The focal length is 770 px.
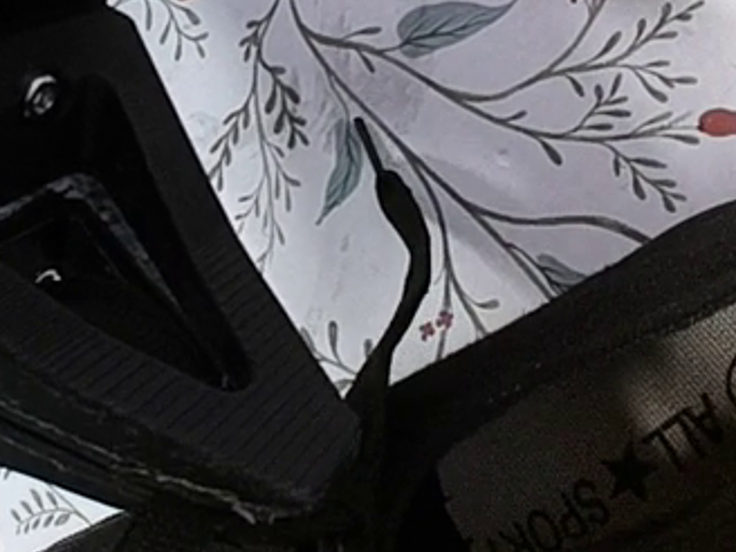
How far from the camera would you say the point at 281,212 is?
198mm

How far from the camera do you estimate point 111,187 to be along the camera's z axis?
10.3 centimetres

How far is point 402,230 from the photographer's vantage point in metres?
0.180

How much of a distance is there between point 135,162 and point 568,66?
0.107 m

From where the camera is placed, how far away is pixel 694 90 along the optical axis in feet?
0.492

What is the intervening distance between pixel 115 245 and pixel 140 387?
31 millimetres

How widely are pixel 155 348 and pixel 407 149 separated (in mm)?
102

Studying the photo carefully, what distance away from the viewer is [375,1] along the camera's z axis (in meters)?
0.193

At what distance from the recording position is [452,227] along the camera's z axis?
173mm

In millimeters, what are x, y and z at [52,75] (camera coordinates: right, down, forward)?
(-43, -27, 95)

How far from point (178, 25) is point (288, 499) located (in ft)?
0.619

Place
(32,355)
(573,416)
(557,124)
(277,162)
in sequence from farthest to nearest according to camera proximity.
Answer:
(277,162) > (557,124) > (573,416) > (32,355)

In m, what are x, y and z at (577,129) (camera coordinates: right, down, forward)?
(0.047, -0.031, 0.162)

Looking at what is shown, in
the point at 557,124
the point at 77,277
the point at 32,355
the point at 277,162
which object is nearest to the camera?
the point at 32,355

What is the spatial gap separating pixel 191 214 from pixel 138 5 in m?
0.177

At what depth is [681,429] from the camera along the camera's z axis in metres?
0.125

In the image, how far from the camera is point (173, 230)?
95mm

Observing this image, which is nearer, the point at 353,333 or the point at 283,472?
the point at 283,472

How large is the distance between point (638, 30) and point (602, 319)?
0.079m

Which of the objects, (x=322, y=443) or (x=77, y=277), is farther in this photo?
(x=77, y=277)

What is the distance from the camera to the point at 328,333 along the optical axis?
18.5 centimetres

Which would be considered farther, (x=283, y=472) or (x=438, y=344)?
(x=438, y=344)

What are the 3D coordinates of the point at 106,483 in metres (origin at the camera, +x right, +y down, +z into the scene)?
(-0.030, 0.025, 0.085)
